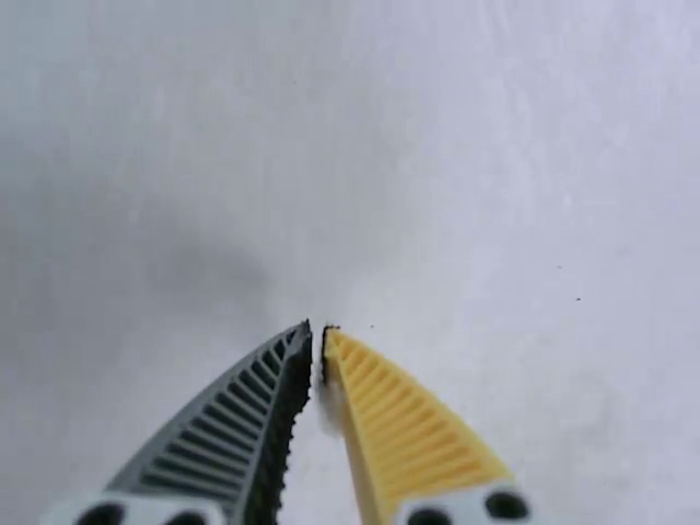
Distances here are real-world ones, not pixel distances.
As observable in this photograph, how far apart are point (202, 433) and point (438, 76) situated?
0.112 meters

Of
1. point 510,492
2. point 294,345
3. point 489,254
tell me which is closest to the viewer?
point 510,492

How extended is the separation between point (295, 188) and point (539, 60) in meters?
0.083

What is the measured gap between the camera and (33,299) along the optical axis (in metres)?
0.124

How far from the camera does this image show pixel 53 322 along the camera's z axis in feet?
0.411

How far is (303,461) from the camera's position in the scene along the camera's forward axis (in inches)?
5.40

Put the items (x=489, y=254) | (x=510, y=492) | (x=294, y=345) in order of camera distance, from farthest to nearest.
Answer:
(x=489, y=254), (x=294, y=345), (x=510, y=492)

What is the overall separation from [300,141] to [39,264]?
0.240 feet

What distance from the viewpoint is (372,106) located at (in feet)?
0.454

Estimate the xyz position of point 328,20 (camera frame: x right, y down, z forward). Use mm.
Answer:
(-6, -67, 136)

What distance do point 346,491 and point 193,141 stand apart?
0.105m

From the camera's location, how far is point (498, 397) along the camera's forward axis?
0.147 meters

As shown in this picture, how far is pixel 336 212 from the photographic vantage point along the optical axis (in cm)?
13.7

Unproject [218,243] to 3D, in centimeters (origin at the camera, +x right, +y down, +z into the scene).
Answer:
(-3.5, -0.6, 13.2)

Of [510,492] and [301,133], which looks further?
[301,133]

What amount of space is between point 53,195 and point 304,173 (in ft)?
0.209

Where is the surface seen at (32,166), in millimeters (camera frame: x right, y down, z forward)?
(-79, -25, 124)

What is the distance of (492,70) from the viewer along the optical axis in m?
0.145

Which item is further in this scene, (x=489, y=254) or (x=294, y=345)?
(x=489, y=254)

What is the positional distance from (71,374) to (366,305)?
0.079 meters

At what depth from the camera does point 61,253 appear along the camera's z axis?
0.411 feet

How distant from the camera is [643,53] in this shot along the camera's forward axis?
0.154 meters

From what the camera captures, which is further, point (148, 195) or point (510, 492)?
point (148, 195)
